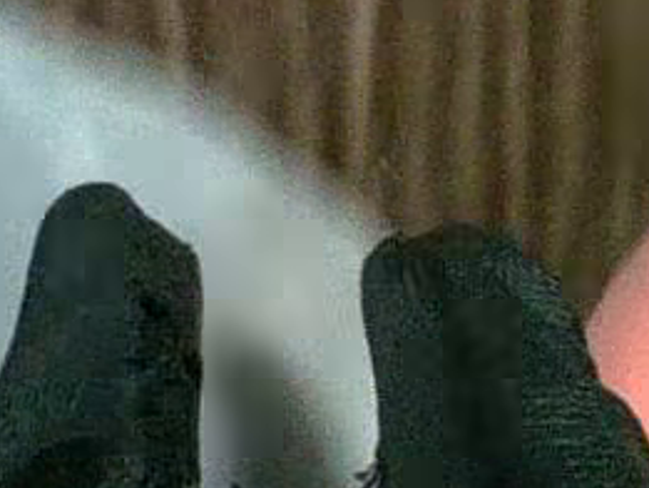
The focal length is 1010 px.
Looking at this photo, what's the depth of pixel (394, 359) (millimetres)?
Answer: 79
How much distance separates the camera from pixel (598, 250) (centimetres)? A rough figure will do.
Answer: 56
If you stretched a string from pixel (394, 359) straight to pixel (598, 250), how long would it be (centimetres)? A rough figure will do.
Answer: 50
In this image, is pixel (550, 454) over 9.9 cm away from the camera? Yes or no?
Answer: No.
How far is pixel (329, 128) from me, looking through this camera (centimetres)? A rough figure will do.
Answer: 55
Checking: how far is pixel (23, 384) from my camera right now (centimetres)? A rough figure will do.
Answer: 7
